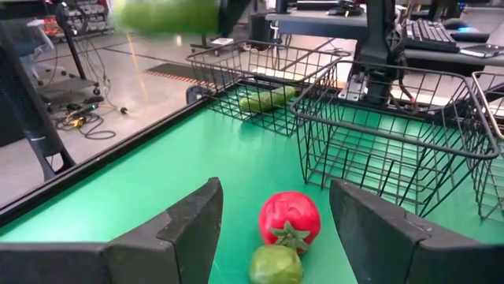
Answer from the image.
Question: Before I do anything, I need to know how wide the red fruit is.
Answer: roughly 6.5cm

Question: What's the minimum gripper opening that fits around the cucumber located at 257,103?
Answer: Approximately 4.3cm.

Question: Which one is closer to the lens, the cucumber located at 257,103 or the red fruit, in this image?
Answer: It looks like the red fruit is nearer.

